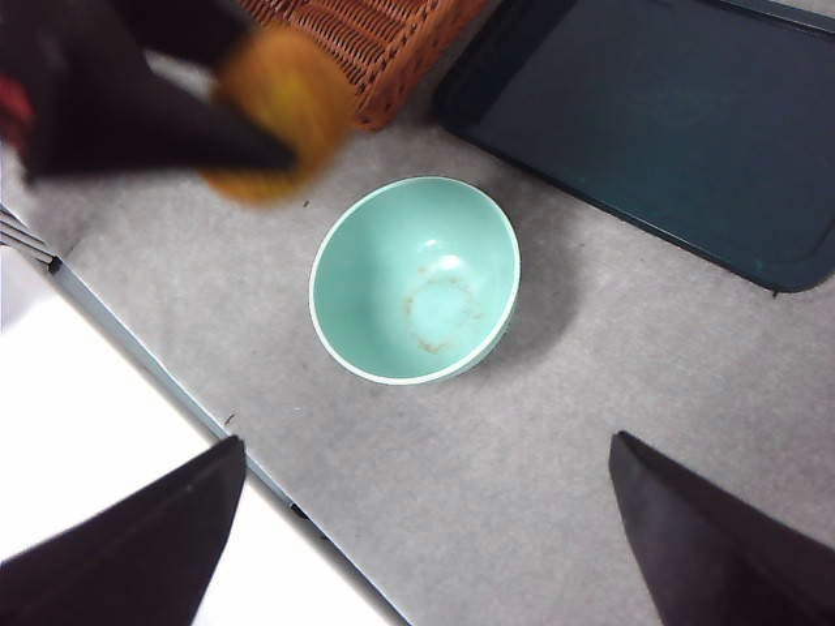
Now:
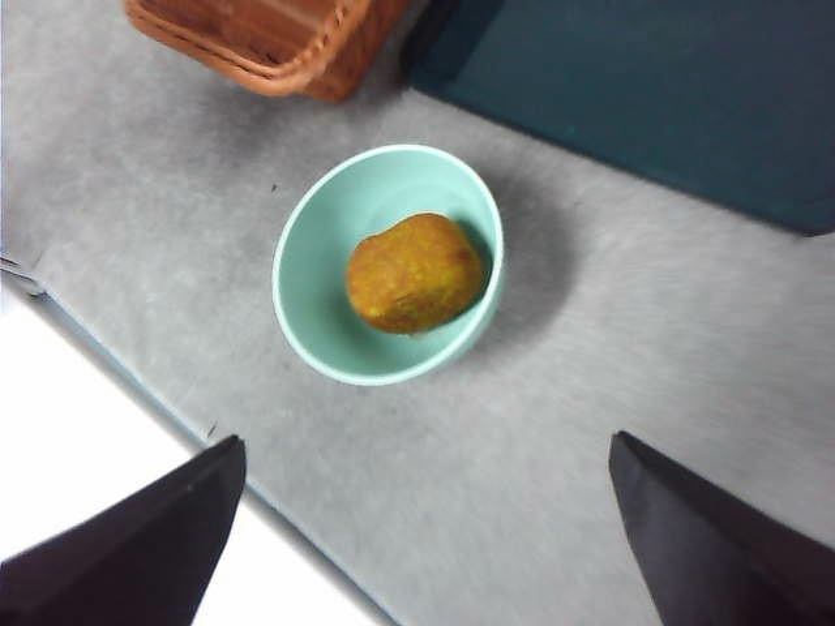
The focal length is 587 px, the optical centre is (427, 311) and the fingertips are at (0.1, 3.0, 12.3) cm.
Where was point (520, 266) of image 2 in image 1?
[526, 295]
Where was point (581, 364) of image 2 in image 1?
[573, 386]
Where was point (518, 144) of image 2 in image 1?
[533, 187]
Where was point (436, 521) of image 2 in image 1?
[432, 514]
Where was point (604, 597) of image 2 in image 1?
[575, 588]
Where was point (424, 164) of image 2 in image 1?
[453, 195]
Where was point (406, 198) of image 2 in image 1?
[433, 225]
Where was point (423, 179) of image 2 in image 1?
[450, 209]
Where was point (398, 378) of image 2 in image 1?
[416, 382]
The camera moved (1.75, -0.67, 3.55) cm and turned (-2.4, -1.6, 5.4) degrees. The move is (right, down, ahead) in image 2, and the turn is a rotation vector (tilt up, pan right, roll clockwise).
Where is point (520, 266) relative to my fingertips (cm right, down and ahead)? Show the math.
Same point in image 1: (526, 295)
Lens distortion: small
Corrected for the turn = (526, 295) rotated by (2.4, 1.6, -5.4) degrees = (540, 260)
Shift in x = 540 - 520 = 20 px
Pixels from centre = 540 - 427 = 113 px
Depth = (focal length × move right - pixels from centre × move ahead) / shift = (587 × 1.75 - 113 × 3.55) / 20 = (1027.25 - 401.15) / 20 = 626.1 / 20 = 31.3 cm
Right of the camera = (x - centre x) × depth / focal length = (520 - 427) × 31.3 / 587 = 5.0 cm
Down from the camera = (y - centre y) × depth / focal length = (266 - 311) × 31.3 / 587 = -2.4 cm
Offset = (right, down, depth) - fingertips = (5.0, -2.4, 31.3) - (0.1, 3.0, 12.3) = (4.9, -5.4, 19.0) cm
Between the fingers? no
